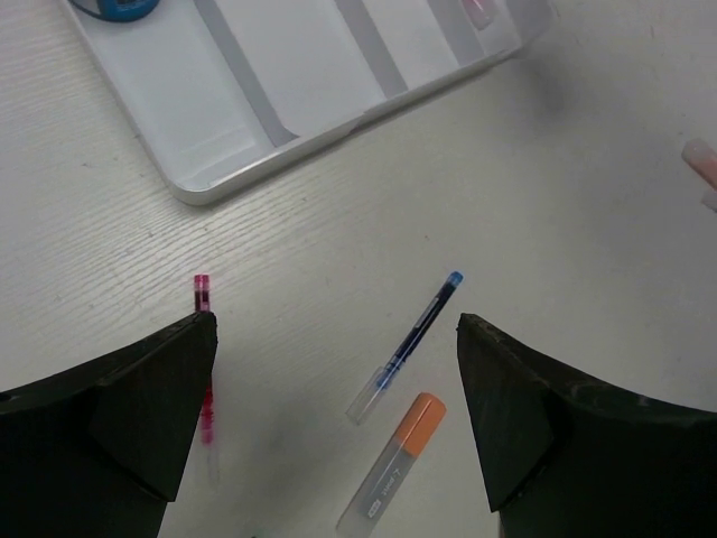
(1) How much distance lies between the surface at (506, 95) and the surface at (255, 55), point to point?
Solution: 8.7 inches
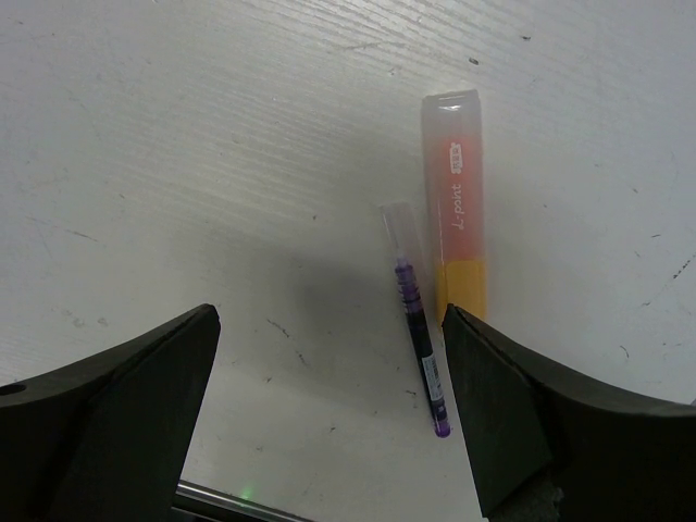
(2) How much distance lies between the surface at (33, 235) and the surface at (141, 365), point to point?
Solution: 7.1 inches
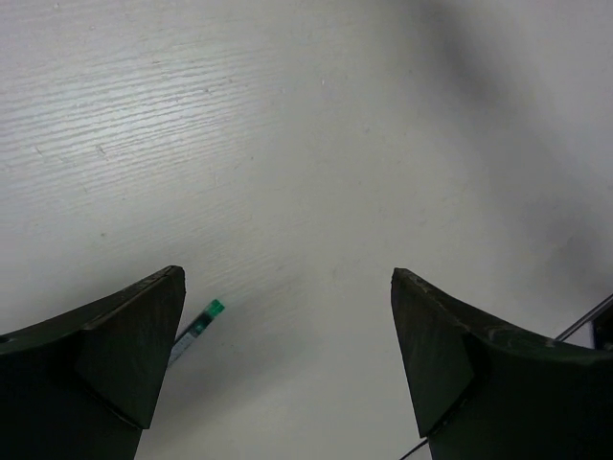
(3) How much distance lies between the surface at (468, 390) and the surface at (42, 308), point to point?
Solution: 9.4 inches
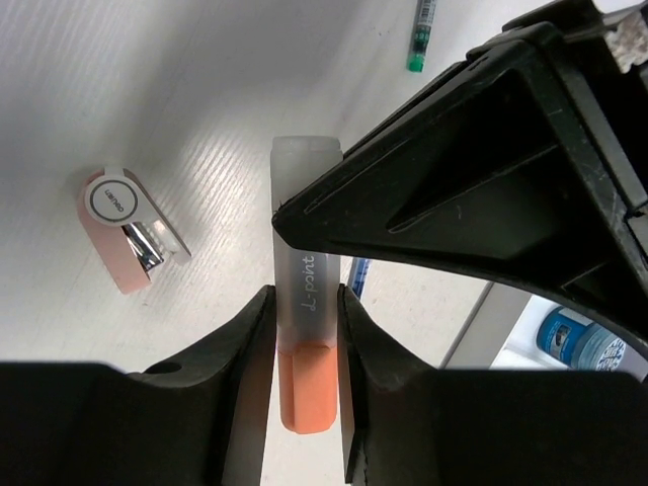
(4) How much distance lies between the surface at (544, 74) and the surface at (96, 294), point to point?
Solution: 9.4 inches
